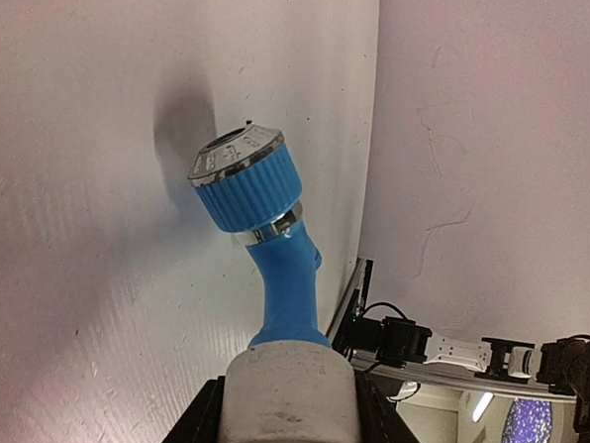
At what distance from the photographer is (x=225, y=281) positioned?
17.5 cm

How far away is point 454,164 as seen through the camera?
0.602m

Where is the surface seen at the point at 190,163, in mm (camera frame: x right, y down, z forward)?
(-42, -23, 130)

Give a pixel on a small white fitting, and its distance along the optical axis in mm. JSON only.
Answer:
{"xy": [287, 405], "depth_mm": 68}

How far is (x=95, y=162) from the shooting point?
0.085m

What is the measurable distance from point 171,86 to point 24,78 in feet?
0.190

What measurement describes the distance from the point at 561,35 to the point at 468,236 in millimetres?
462

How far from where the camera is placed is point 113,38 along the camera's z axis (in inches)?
3.12

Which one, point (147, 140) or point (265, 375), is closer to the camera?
point (265, 375)

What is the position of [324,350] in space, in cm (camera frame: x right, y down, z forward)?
(0.8, 3.4, 8.4)

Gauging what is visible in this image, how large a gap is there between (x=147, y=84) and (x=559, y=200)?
0.741m

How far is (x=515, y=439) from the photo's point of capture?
94.89 inches

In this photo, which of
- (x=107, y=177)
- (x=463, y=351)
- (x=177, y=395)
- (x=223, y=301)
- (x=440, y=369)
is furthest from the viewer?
(x=440, y=369)

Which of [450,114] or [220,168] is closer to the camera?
[220,168]

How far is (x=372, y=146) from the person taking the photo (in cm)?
64.4

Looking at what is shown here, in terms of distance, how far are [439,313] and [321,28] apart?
68.6cm

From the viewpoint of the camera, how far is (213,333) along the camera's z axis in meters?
0.169

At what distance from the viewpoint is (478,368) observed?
0.554 metres
